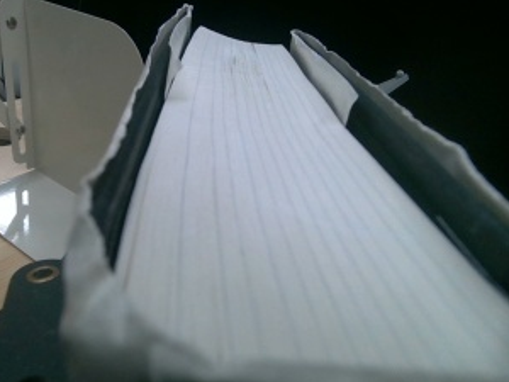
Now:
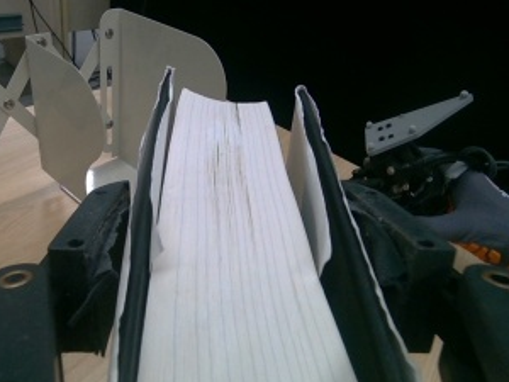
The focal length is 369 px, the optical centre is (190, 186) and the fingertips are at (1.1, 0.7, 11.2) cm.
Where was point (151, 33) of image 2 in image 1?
[61, 21]
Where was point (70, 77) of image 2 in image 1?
out of view
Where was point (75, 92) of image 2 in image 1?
out of view
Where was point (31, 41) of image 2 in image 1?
out of view
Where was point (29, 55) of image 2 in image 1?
out of view
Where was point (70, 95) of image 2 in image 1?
out of view
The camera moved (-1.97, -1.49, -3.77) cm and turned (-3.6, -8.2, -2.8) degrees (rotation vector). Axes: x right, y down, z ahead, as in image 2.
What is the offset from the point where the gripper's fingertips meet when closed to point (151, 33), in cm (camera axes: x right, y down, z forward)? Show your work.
Same point in image 1: (61, 21)
Lens distortion: small
Without the rotation = (61, 21) rotated by (3.6, 8.2, 2.8) degrees = (123, -6)
Parallax in y = -6 - 33 = -39 px
Pixels from centre = -6 - 186 = -192 px
Depth = (focal length * move down - pixels from centre * move ahead) / parallax = (369 * (-1.49) - (-192) * (-3.77)) / (-39) = (-549.81 - 723.84) / (-39) = -1273.65 / (-39) = 32.7 cm
Right of the camera = (x - centre x) * depth / focal length = (151 - 190) * 32.7 / 369 = -3.5 cm
Down from the camera = (y - centre y) * depth / focal length = (33 - 186) * 32.7 / 369 = -13.6 cm
From the fingertips = (right, down, depth) - fingertips = (-3.5, -13.6, 32.7) - (1.1, 0.7, 11.2) = (-4.6, -14.3, 21.5) cm
If I closed now, would that point be between the fingertips? no
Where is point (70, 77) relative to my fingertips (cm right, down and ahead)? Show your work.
Same point in image 1: out of view, so can't triangulate
Depth by eye: about 27.4 cm
Right of the camera = (x - centre x) * depth / focal length = (70 - 190) * 27.4 / 369 = -8.9 cm
Down from the camera = (y - centre y) * depth / focal length = (77 - 186) * 27.4 / 369 = -8.1 cm
From the fingertips = (right, down, depth) - fingertips = (-8.9, -8.1, 27.4) - (1.1, 0.7, 11.2) = (-10.0, -8.8, 16.2) cm
If I closed now, would that point be between the fingertips? no
